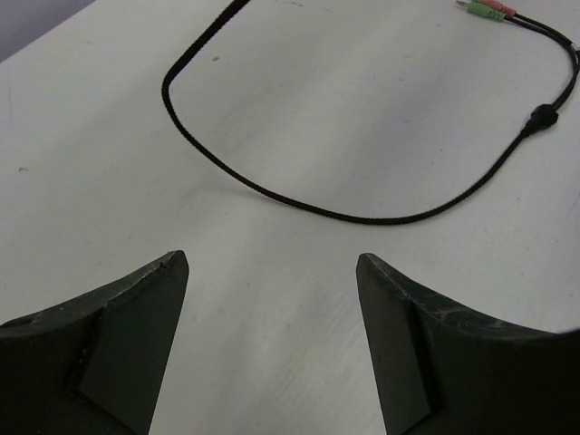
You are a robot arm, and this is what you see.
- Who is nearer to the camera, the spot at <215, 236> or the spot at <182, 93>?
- the spot at <215, 236>
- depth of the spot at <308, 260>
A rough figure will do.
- about 24 cm
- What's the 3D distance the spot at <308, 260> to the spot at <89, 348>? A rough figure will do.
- about 17 cm
